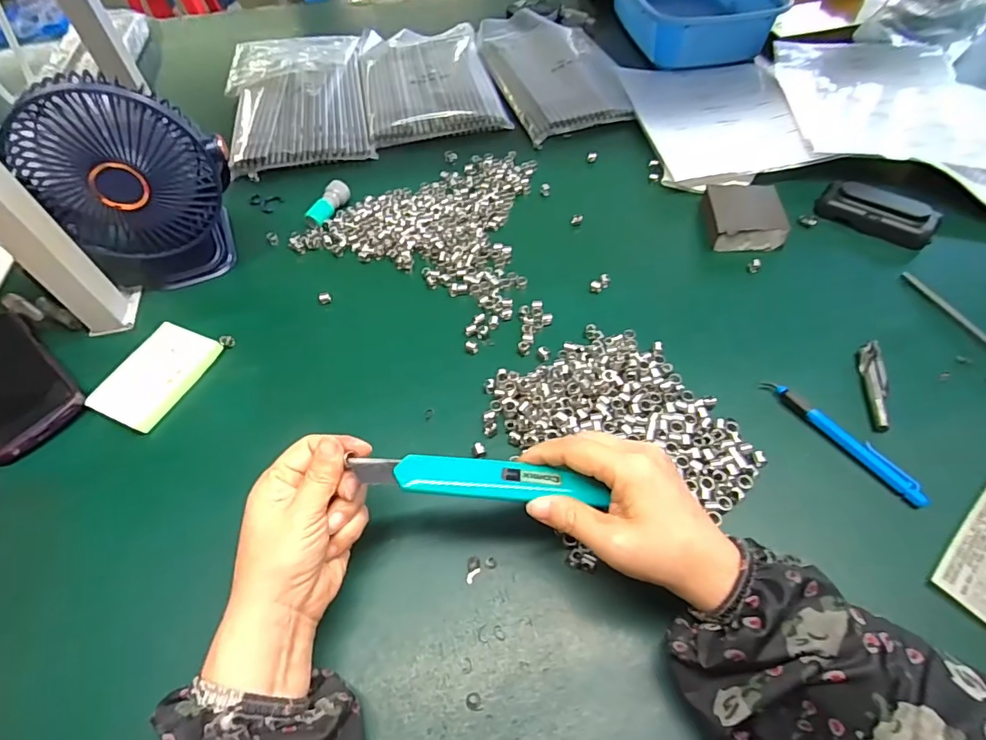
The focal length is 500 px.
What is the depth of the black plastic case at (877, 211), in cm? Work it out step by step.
Edges: (821, 194), (935, 232)
True span across the view ≈ 11.9 cm
Span in the image = √((935 - 821)² + (232 - 194)²) = 120 px
Depth = focal length · true span / span in the image = 500 · 11.9 / 120 = 49.6 cm
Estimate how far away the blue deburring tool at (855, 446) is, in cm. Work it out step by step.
Edges: (775, 384), (928, 505)
True span across the view ≈ 14.3 cm
Span in the image = √((928 - 775)² + (505 - 384)²) = 195 px
Depth = focal length · true span / span in the image = 500 · 14.3 / 195 = 36.7 cm
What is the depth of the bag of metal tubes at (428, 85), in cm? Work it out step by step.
Edges: (365, 107), (495, 88)
True span across the view ≈ 19.2 cm
Span in the image = √((495 - 365)² + (107 - 88)²) = 131 px
Depth = focal length · true span / span in the image = 500 · 19.2 / 131 = 73.3 cm
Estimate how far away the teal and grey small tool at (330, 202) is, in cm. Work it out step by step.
Edges: (346, 183), (314, 223)
True span across the view ≈ 5.6 cm
Span in the image = √((346 - 314)² + (223 - 183)²) = 51 px
Depth = focal length · true span / span in the image = 500 · 5.6 / 51 = 54.9 cm
